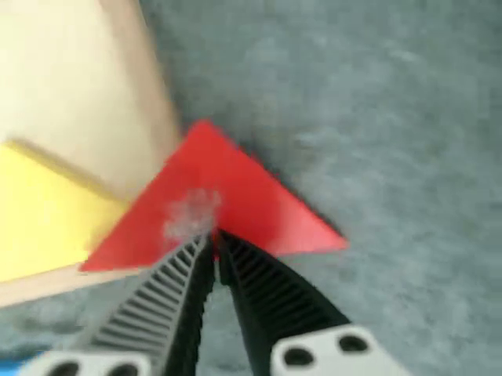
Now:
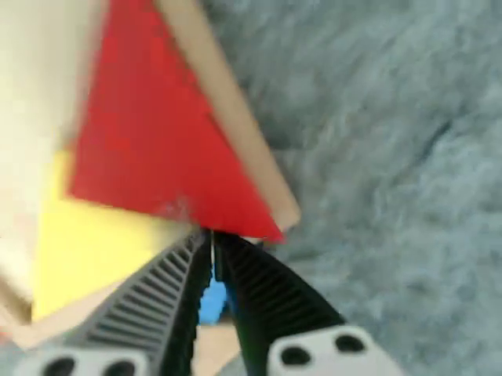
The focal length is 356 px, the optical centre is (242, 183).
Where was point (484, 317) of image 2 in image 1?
out of view
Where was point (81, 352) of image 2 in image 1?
on the gripper
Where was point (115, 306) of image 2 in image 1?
on the gripper
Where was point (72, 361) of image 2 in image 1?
on the gripper
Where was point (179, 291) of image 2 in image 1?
on the gripper
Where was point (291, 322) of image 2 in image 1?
on the gripper
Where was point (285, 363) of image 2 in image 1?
on the gripper
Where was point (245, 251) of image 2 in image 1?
on the gripper
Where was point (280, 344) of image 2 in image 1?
on the gripper
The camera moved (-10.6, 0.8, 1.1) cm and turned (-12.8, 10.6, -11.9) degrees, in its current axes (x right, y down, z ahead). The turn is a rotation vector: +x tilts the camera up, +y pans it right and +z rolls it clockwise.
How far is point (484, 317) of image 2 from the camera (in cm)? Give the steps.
Match in image 1: out of view, so can't triangulate
Estimated depth ≈ 15.0 cm
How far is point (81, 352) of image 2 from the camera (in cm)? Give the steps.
Match in image 1: it moves with the camera, so can't triangulate
Estimated depth ≈ 7.0 cm
